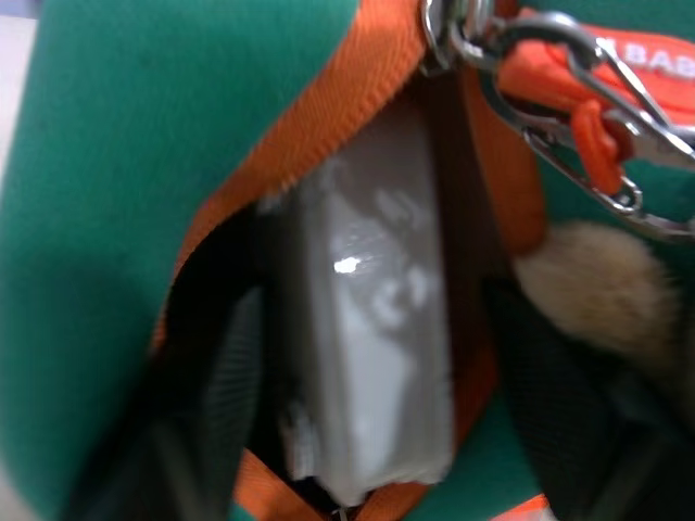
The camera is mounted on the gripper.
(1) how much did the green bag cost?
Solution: Can't tell the bag's price from the photo.
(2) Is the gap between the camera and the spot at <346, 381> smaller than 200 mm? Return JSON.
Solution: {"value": true}
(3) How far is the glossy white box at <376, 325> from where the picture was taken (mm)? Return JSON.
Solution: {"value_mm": 80}
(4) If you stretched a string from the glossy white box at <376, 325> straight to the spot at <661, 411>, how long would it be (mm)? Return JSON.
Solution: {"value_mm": 45}
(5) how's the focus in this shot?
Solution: Blurry, soft overall
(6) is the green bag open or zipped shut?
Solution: It's open, with the orange-edged opening spread apart.
